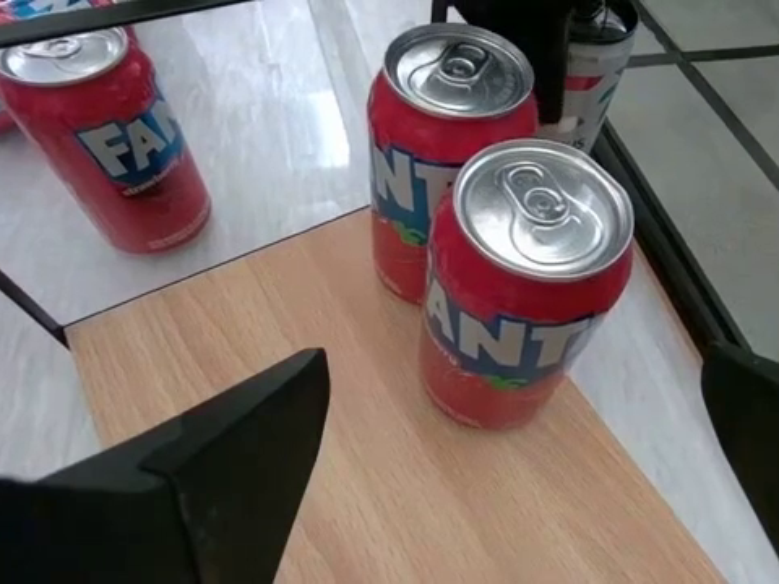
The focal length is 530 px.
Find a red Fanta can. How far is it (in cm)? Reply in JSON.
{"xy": [450, 98], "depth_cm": 18.4}
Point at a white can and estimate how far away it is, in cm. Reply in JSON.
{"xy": [604, 26], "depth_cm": 24.8}
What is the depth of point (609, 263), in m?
0.150
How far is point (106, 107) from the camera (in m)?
0.240
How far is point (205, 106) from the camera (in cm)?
40.9
